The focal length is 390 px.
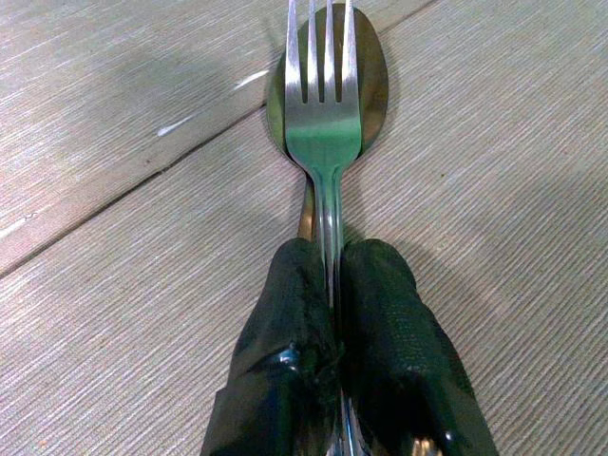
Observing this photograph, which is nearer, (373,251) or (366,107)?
(373,251)

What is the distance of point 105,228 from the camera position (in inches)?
4.50

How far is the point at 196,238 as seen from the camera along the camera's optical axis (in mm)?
112

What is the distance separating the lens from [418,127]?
0.127 m

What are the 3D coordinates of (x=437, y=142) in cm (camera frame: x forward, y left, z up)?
(12.5, -4.3, 2.6)

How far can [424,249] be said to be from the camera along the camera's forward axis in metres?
0.109

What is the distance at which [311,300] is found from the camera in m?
0.073

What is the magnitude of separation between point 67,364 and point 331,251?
74mm

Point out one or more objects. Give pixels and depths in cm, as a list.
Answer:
- spoon [370,66]: 12.7 cm
- fork [323,105]: 12.0 cm

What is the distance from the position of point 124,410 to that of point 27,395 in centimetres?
2.5

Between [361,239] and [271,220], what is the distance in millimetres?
27

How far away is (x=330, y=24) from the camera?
13.0cm

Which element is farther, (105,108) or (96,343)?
(105,108)

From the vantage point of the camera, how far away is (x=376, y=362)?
6.2 cm

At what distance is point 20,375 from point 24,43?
0.125 m

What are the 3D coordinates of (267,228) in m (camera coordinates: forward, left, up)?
(0.112, 0.011, -0.001)

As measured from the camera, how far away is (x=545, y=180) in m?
0.120
